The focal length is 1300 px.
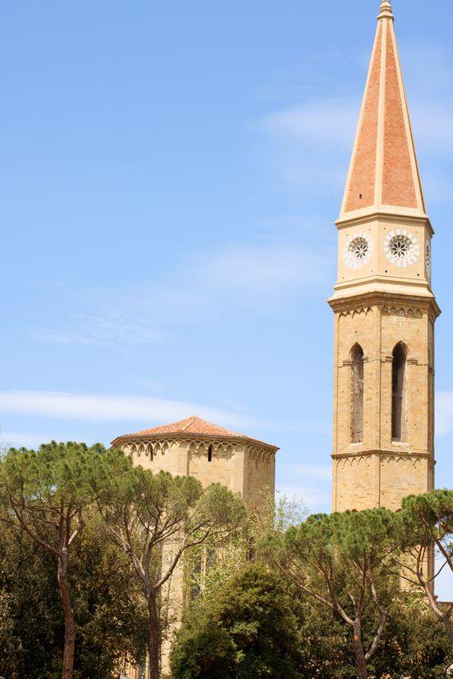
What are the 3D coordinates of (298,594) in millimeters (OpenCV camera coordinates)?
(2727, 9671, 49164)

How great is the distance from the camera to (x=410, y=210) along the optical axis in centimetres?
6402

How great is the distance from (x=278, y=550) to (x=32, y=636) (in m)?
8.51

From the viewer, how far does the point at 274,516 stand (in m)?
59.1

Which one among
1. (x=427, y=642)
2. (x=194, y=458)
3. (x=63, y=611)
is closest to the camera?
(x=63, y=611)

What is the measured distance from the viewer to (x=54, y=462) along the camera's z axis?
39948 millimetres

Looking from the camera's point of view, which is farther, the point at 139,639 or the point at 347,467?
the point at 347,467

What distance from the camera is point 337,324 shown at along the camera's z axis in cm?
6415

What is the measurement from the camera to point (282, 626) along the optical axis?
46255mm

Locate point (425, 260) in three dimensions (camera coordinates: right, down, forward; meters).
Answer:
(9.79, -3.88, 63.96)

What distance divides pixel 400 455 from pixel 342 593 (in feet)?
45.8

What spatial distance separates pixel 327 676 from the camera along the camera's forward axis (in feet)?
160

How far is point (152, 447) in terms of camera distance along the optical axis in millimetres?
60622

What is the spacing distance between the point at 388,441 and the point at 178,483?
69.3 ft

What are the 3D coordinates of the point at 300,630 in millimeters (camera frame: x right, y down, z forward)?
(2743, 10863, 48265)

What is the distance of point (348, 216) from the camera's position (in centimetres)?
6487

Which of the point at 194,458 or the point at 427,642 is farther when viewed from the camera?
the point at 194,458

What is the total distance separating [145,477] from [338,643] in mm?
11992

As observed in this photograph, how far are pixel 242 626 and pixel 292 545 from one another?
4.23 m

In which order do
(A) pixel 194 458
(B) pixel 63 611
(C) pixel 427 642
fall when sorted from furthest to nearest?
1. (A) pixel 194 458
2. (C) pixel 427 642
3. (B) pixel 63 611

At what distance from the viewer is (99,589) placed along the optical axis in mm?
44125

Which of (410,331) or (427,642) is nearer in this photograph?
(427,642)

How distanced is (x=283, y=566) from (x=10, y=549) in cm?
922
